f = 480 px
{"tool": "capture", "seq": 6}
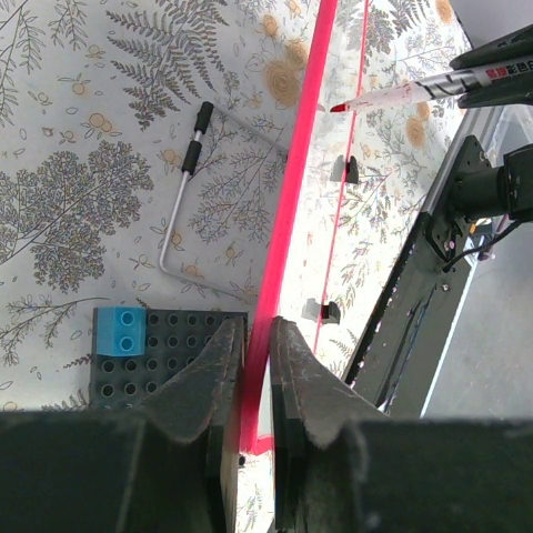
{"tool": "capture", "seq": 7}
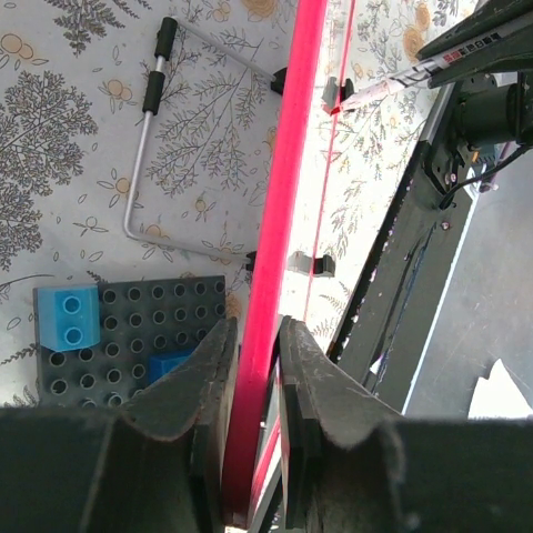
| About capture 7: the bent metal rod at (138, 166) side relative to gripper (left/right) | left |
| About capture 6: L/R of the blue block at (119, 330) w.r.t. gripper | left |
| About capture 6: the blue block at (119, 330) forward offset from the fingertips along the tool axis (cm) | 9.1 |
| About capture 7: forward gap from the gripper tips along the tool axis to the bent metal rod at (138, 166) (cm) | 16.7 |
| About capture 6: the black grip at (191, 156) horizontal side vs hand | left |
